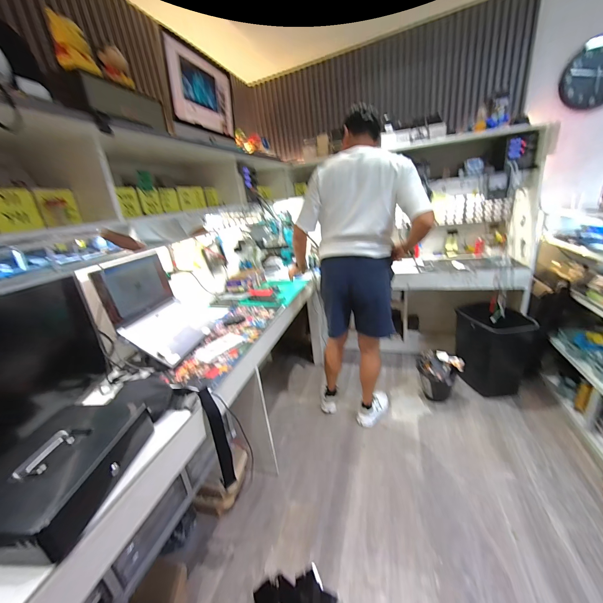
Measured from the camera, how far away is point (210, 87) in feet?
4.395

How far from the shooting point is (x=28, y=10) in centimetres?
85.9

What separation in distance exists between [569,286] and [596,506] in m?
1.047

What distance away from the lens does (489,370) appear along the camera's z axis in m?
1.682

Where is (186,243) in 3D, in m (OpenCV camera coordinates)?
(-0.570, -0.286, 1.361)

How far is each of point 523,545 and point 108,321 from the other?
65.88 inches

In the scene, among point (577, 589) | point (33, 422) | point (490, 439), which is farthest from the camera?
point (490, 439)

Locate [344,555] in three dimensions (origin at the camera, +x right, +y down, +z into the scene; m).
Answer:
(0.165, 0.962, 1.037)

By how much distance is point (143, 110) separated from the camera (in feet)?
3.205

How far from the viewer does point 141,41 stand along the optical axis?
1207 mm

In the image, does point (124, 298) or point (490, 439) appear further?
point (490, 439)

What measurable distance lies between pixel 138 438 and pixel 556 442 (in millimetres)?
1830

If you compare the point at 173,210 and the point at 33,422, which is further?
the point at 173,210

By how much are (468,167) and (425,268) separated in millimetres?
628

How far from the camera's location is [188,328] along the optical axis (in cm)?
120.4

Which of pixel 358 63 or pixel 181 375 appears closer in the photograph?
pixel 181 375

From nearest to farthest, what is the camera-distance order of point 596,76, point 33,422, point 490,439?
point 33,422 < point 490,439 < point 596,76

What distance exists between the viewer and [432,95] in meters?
1.808

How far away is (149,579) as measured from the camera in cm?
88.1

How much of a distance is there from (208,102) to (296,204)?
33.51 inches

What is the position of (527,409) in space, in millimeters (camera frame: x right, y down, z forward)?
(1270, 608, 1540)

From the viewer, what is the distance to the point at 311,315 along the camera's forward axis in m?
2.034

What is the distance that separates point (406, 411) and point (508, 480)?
54.1 centimetres
